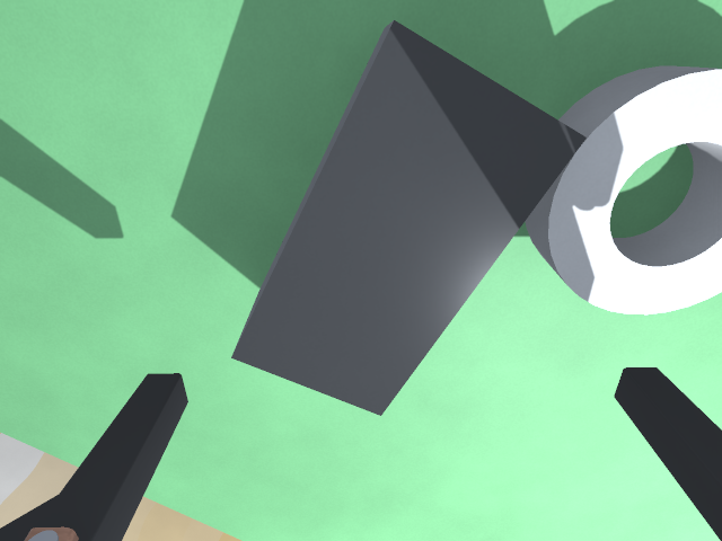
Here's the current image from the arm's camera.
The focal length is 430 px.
### Report the depth value at pixel (192,301). Answer in meters. Answer in JSON.
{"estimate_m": 0.141}

### Calculate the distance from pixel (551,482) to the block near (401,221). Answer in meters. Answer in JSON.
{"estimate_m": 0.152}

### What's the range from the camera to the block near (401,221) (meters)? Answer in JSON.
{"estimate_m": 0.091}

### I need the depth offset of pixel (551,482) relative to pixel (220,86), please. Answer in meters. Answer in JSON.
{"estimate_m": 0.070}

